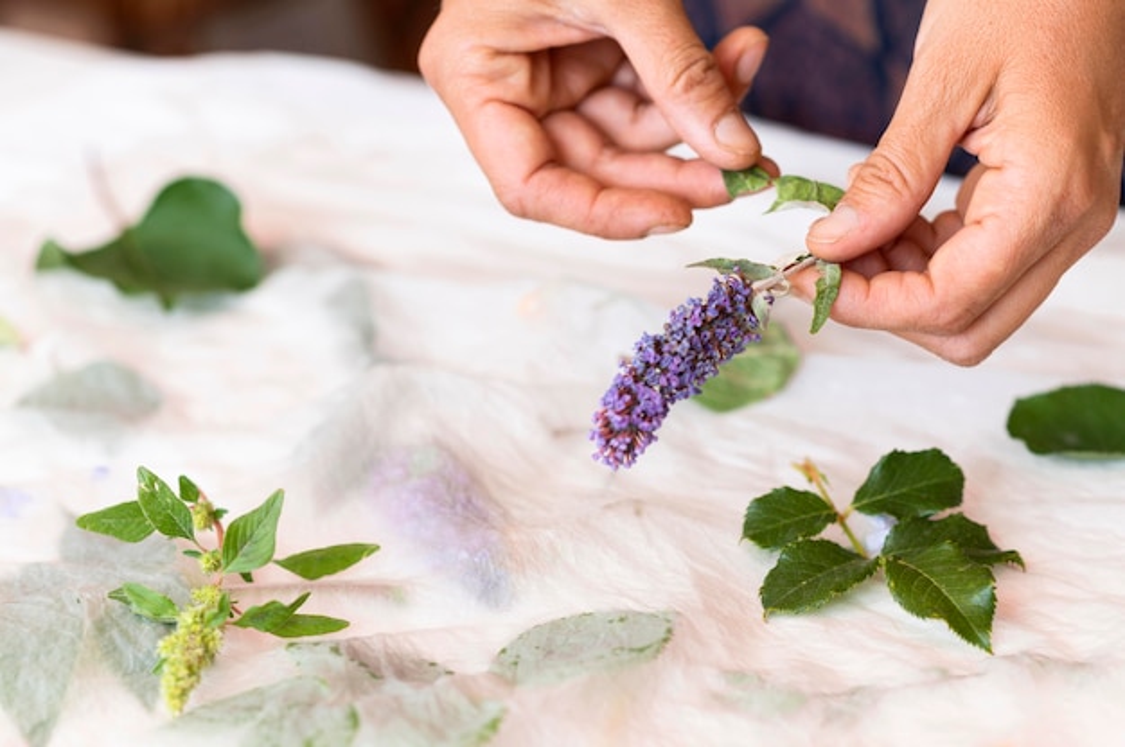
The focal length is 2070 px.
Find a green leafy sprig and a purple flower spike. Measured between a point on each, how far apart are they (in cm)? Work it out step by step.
Green leafy sprig: pixel (214, 564), depth ≈ 67.3 cm
Purple flower spike: pixel (673, 369), depth ≈ 67.1 cm
Difference across the image ≈ 16.2 cm
Depth difference = 67.3 - 67.1 = 0.2 cm
Total distance = √(difference across the image² + depth difference²) = √(16.2² + 0.2²) = 16.2 cm
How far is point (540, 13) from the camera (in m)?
0.830
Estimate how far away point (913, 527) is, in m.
0.690
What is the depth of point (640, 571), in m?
0.698
